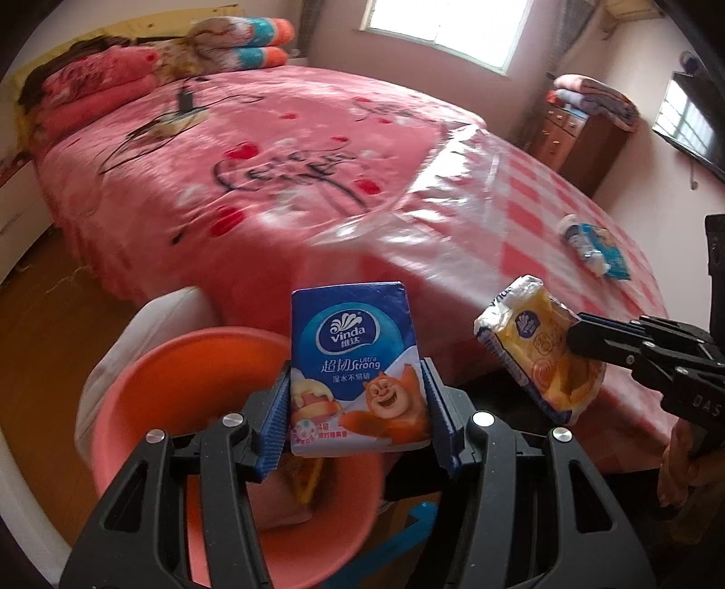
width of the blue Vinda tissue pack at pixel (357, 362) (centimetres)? 5 cm
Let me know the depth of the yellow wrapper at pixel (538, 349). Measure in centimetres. 12 cm
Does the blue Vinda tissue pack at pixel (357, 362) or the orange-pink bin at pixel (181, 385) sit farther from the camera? the orange-pink bin
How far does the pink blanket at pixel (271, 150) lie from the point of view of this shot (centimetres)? 48 cm
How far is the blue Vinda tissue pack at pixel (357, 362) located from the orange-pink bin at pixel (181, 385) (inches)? 8 in
